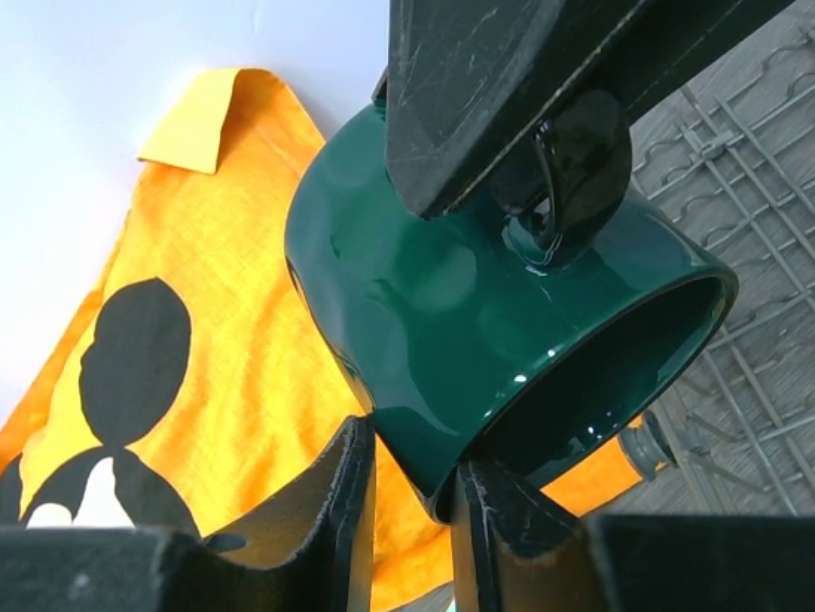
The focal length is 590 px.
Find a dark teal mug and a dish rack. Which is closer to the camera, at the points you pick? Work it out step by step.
Dark teal mug: at (475, 350), depth: about 11.2 cm
Dish rack: at (775, 164), depth: about 33.7 cm
Depths: 11.2 < 33.7
Closer: dark teal mug
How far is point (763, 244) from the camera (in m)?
0.331
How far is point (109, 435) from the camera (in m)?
0.444
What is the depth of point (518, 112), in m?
0.077
